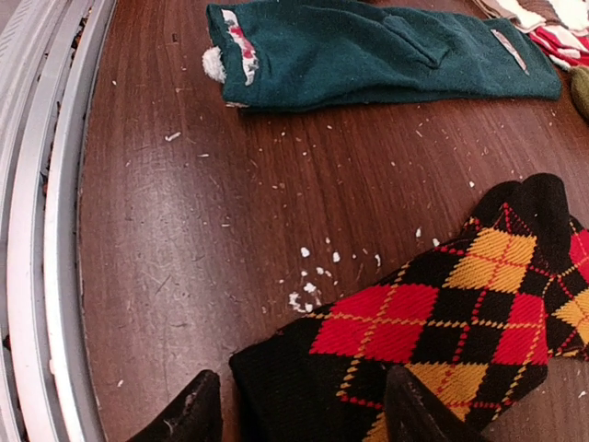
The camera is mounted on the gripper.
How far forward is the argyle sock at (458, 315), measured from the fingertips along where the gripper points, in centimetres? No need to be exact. The argyle sock at (458, 315) is 2 centimetres ahead.
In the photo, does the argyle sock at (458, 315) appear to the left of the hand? No
